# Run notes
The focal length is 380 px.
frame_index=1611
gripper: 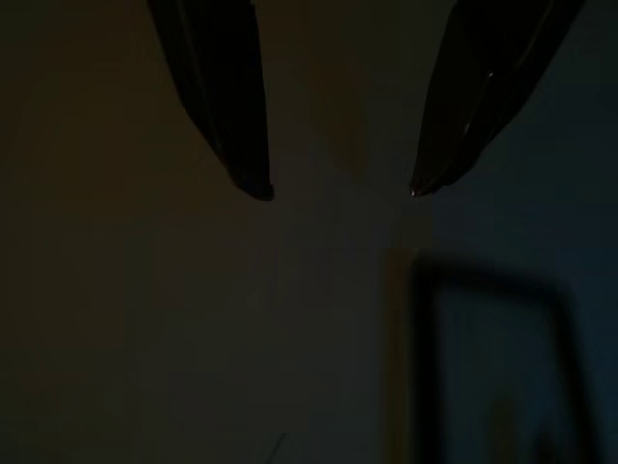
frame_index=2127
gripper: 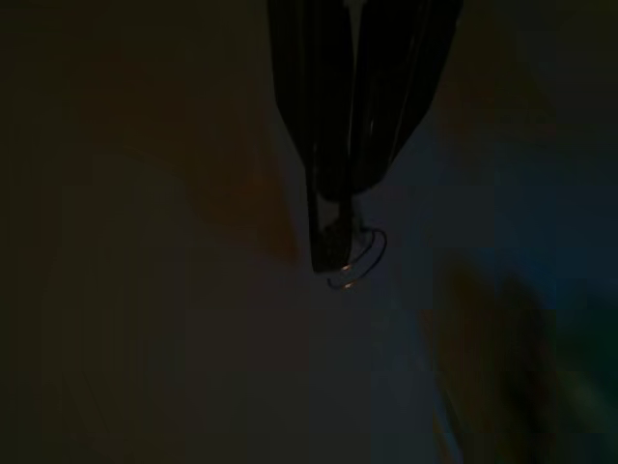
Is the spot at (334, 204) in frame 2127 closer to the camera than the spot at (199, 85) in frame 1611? Nope
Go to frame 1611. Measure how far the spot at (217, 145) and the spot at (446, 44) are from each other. 5.5 centimetres
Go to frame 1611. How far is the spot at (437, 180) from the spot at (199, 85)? 5.7 centimetres
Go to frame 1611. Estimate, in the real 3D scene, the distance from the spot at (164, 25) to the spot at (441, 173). 6.4 centimetres
